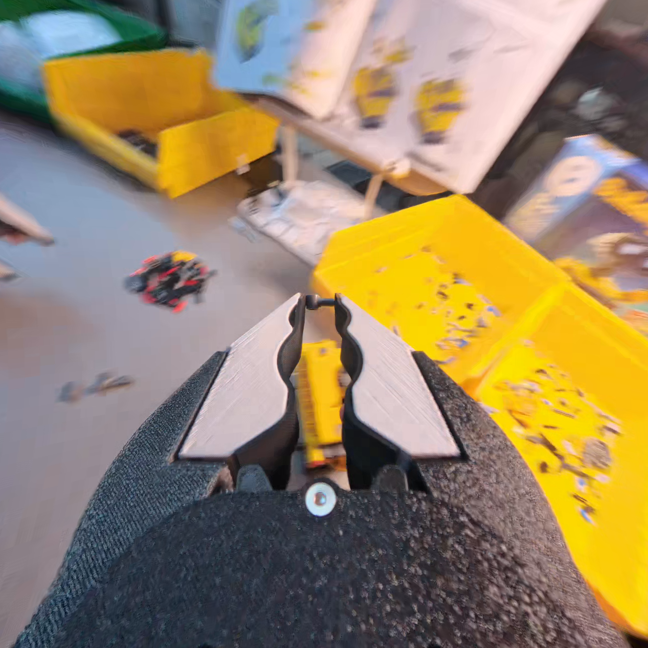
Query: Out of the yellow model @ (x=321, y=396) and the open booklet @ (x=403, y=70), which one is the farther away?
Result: The open booklet
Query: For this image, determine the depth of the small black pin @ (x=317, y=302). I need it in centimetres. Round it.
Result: About 15cm
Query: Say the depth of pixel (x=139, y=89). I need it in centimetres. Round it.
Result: About 48cm
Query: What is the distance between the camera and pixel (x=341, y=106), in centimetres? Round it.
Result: About 31cm
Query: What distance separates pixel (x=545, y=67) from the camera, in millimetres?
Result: About 247mm
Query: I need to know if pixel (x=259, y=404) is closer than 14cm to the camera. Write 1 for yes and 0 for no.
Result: 1
